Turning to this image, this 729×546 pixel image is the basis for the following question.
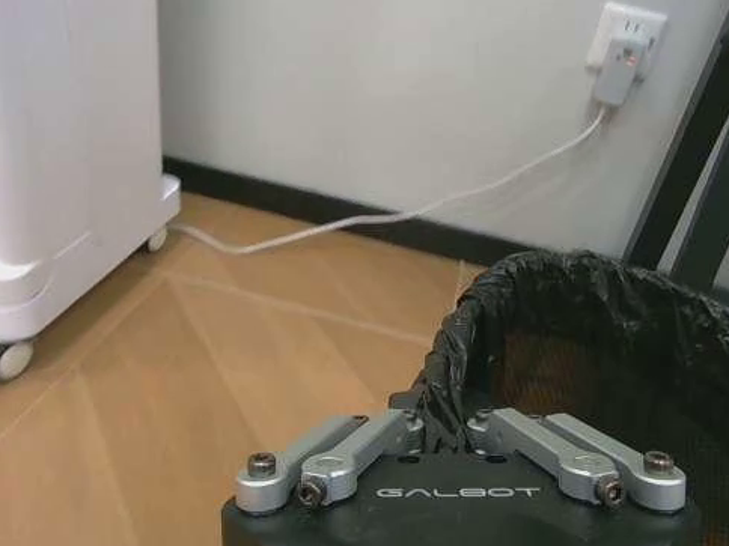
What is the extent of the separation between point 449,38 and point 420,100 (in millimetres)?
97

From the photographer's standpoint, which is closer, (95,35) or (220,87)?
(95,35)

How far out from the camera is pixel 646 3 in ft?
2.422

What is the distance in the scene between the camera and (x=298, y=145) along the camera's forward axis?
964 millimetres

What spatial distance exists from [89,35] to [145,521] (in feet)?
1.504

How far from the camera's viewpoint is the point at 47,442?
0.594 m

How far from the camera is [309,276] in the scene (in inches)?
35.22

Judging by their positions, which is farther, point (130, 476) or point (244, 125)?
point (244, 125)

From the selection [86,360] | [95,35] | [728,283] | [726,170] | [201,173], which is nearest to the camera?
[726,170]

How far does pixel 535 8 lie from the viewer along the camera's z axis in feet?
2.541

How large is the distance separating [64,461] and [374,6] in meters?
0.673

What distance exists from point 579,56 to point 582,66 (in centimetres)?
1.5

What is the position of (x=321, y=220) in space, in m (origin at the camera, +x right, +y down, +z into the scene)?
(-0.072, -0.089, 1.012)

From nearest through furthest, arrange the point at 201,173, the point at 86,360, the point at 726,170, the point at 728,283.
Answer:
the point at 726,170, the point at 86,360, the point at 728,283, the point at 201,173

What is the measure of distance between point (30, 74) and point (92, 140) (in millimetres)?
114

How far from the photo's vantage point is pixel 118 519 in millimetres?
537

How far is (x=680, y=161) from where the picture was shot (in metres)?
0.711

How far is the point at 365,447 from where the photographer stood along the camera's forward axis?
0.155 meters

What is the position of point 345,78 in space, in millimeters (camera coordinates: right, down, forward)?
(-28, -291, 889)

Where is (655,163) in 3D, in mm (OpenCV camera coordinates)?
(427, -161, 836)

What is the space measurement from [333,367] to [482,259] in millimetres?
362

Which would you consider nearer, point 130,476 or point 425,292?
point 130,476

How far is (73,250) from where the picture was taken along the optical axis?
65.4 cm
